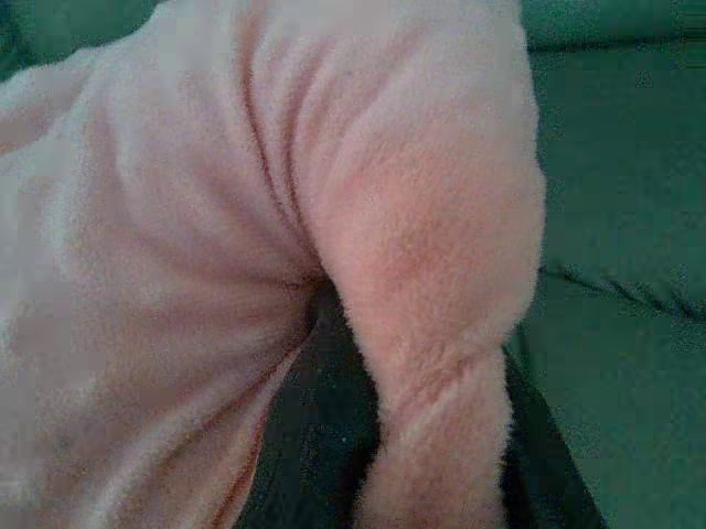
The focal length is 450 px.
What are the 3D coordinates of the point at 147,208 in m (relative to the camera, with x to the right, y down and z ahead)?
(-0.040, -0.010, 0.087)

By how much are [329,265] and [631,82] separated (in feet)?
1.373

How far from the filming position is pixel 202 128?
0.288ft

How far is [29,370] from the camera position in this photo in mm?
77

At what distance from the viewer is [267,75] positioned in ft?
0.275

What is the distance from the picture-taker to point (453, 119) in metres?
0.065

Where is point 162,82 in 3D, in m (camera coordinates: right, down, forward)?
(-0.040, -0.037, 0.093)

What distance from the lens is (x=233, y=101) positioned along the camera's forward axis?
0.283 feet

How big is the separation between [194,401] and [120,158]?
2.01 inches

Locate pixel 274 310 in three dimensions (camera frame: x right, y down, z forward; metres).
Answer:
(-0.016, 0.010, 0.093)

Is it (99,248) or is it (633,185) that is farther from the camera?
(633,185)

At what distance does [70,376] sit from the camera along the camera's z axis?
3.02 inches

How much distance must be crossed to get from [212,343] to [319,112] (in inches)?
1.89

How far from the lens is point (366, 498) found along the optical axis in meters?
0.058

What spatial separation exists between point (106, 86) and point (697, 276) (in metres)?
0.323

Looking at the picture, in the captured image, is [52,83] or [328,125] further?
[52,83]

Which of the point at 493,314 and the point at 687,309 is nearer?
the point at 493,314

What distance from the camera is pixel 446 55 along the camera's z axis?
0.233 ft

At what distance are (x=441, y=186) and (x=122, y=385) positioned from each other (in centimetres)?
6.5

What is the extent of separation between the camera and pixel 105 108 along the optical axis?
0.098 m

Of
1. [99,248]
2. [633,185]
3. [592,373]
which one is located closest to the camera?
[99,248]

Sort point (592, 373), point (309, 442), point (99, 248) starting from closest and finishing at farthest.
point (309, 442) < point (99, 248) < point (592, 373)

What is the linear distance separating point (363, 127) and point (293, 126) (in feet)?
0.055
